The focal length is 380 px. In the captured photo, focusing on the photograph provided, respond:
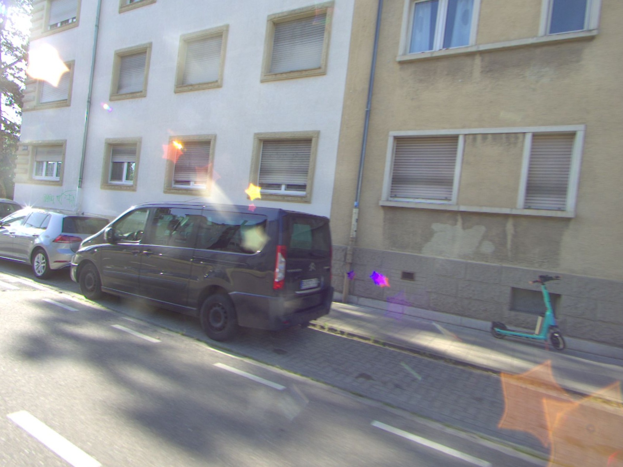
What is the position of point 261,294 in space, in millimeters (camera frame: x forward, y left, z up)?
(5026, 658, -769)

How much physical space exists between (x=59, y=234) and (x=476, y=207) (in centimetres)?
866

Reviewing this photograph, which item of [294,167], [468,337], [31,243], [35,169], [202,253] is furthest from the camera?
[35,169]

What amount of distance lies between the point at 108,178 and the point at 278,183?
7.59 m

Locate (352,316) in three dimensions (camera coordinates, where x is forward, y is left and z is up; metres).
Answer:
(7.50, -0.81, -1.57)

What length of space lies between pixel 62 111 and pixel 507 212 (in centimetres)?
1674

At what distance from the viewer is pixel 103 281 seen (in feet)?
21.9

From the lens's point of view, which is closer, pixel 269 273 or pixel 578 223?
pixel 269 273

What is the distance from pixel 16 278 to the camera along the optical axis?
26.5 ft

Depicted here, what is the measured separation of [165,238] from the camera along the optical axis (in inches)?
235

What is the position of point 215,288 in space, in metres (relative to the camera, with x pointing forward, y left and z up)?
(5.66, 1.43, -0.79)

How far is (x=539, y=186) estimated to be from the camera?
7.50 meters

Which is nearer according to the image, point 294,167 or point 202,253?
point 202,253

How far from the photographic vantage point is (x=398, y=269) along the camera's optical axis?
27.7ft

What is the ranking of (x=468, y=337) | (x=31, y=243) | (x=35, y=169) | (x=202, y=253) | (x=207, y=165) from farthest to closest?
1. (x=35, y=169)
2. (x=207, y=165)
3. (x=31, y=243)
4. (x=468, y=337)
5. (x=202, y=253)

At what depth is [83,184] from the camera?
1455 cm

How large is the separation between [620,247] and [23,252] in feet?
38.7

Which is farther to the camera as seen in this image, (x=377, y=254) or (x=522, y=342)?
(x=377, y=254)

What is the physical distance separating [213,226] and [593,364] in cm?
622

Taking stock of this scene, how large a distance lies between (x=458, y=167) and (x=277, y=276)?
16.3 feet

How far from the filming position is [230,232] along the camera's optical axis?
17.5 feet

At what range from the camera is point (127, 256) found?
6367 millimetres

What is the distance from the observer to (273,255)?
506cm
